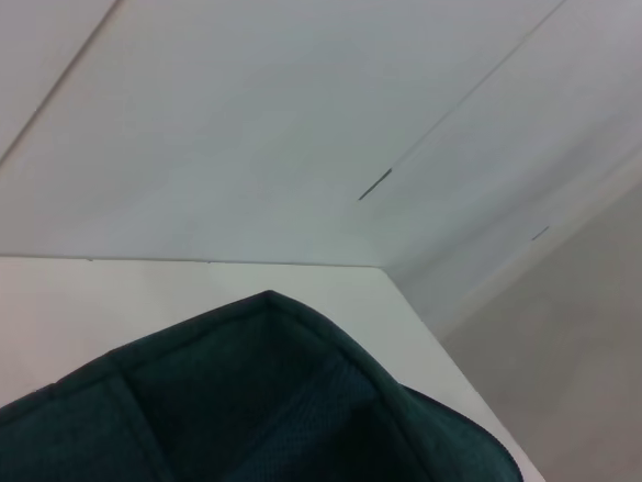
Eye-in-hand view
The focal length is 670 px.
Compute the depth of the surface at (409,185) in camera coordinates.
The depth at the surface at (409,185) is 27.3 inches.
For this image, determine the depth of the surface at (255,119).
From the lens, the surface at (255,119) is about 17.4 inches away.
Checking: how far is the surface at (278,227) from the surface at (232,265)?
The distance from the surface at (278,227) to the surface at (232,265) is 2.1 inches.
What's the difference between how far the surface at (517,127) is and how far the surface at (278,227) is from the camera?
The front-to-back separation from the surface at (278,227) back to the surface at (517,127) is 5.4 inches.
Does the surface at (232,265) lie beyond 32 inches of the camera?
No
